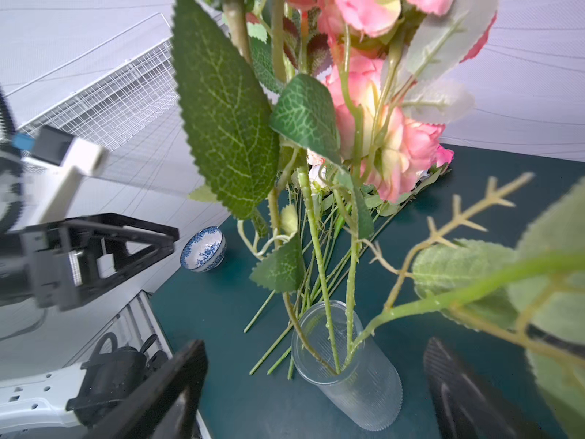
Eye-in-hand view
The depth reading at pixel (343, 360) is 0.222 m.
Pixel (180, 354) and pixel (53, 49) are 0.680 m apart.
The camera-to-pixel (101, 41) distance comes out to 0.536 m.
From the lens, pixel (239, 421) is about 0.404 m away.
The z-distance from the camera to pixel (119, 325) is 0.659 m.
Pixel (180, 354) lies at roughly 0.090 m from the camera.
